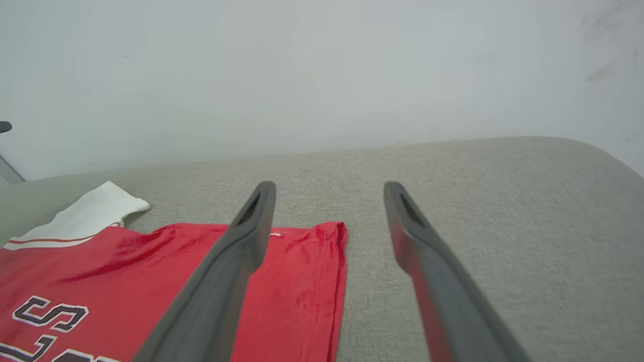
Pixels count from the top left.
Of the plain white wall at (315, 59) and the point at (392, 156), the one sitting further away is the plain white wall at (315, 59).
Looking through the camera, the point at (438, 215) is about 273 mm away.
The extra depth of the point at (260, 98) over the point at (346, 342) is 342 mm.
